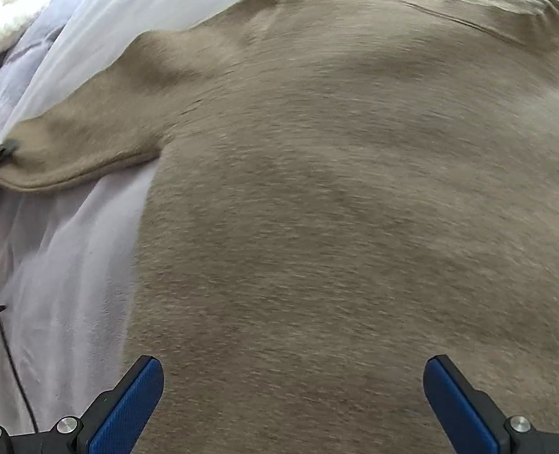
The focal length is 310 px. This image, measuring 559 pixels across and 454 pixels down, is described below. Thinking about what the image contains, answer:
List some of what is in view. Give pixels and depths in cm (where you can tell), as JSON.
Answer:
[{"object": "cable", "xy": [14, 370]}, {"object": "bedcover", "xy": [64, 254], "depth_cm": 19.7}]

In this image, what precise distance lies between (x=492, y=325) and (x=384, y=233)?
0.062 meters

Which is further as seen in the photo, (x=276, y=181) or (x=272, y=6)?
(x=272, y=6)

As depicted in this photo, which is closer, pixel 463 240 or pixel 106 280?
pixel 463 240

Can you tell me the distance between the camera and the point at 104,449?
0.055m

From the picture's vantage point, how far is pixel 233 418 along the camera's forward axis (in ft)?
0.391

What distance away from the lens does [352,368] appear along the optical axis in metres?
0.113

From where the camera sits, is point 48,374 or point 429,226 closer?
point 429,226

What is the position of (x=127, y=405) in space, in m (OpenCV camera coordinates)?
(-0.047, 0.052, 0.073)

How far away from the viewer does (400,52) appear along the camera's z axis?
147 mm

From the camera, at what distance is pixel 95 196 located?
0.197 metres

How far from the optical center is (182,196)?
0.156 meters

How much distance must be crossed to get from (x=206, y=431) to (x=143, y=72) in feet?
0.830

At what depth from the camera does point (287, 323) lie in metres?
0.128

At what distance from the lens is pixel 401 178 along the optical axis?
0.130m

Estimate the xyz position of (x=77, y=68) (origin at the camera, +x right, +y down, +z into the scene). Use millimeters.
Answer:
(-246, -204, 283)

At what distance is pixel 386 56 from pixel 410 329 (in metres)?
0.144

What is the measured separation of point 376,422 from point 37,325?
263 mm
